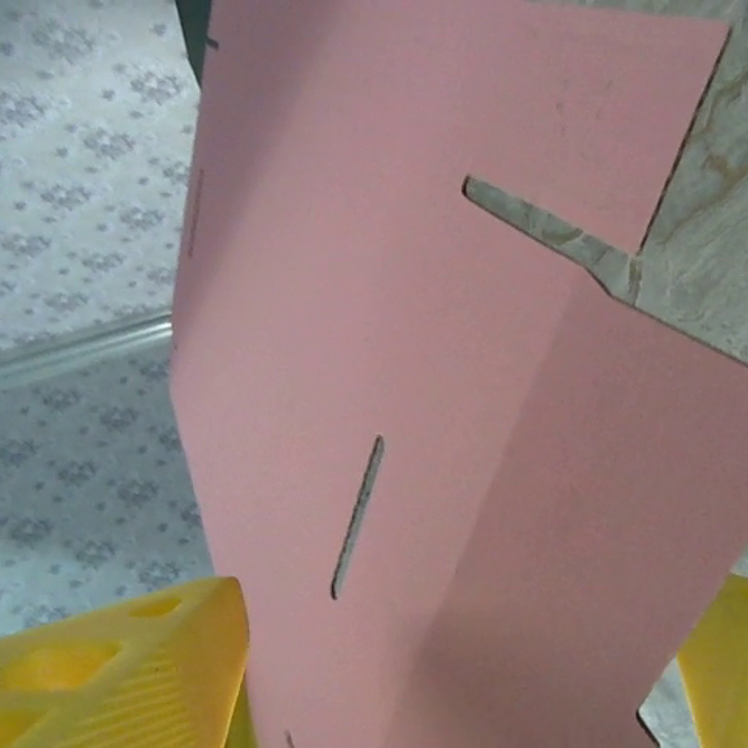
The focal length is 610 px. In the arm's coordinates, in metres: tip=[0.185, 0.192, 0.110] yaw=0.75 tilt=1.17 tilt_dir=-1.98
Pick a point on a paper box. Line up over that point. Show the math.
Paper box: at (578, 466)
Where the gripper would land: (460, 605)
Offset right in the picture ≈ 0.003 m
Offset up in the picture ≈ 0.033 m
Picture right, in the arm's axes = (cos(yaw), sin(yaw)) = (cos(0.75), sin(0.75)) = (0.732, 0.682)
Picture up, in the arm's axes = (-sin(yaw), cos(yaw)) = (-0.682, 0.732)
Move = offset right · picture right + offset up · picture up = 0.003 · (0.732, 0.682) + 0.033 · (-0.682, 0.732) = (-0.020, 0.026) m
Goal = tip + move = (0.185, 0.192) + (-0.020, 0.026) = (0.165, 0.218) m
Length of the move = √((-0.020)² + 0.026²) = 0.033 m
Lined up before moving (within 0.02 m)? 0.033 ≥ 0.02, so no
